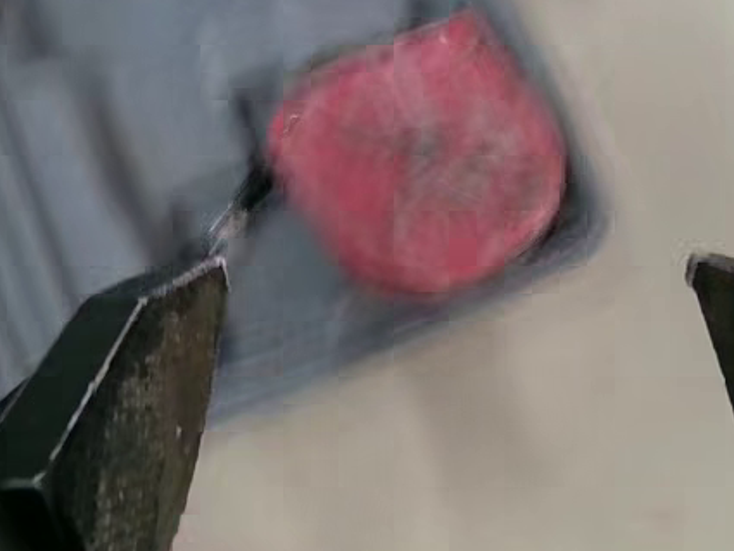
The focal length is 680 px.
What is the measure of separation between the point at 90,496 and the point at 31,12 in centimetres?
12.8

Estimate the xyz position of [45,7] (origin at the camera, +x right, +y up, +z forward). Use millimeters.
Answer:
(-72, 60, 150)

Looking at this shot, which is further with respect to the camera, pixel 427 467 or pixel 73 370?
pixel 427 467

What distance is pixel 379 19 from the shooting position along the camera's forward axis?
169 mm

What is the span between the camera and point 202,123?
16.2 cm

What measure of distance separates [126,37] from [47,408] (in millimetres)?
124

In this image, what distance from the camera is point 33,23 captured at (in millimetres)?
150

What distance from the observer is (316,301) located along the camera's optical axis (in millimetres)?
158

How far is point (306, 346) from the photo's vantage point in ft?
0.512

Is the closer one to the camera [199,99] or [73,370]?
[73,370]

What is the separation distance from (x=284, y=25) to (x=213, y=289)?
96 mm

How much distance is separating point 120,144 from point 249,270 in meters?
0.040

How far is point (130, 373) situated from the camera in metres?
0.069

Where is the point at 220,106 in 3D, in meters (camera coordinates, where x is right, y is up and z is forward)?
(-0.035, 0.041, 0.163)

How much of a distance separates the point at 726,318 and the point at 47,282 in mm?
130

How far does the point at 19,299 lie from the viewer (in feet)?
0.482

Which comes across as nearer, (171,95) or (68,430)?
(68,430)

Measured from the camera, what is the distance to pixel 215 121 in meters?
0.163

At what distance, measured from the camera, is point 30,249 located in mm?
147

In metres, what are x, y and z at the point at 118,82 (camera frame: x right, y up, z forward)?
(-0.059, 0.046, 0.159)
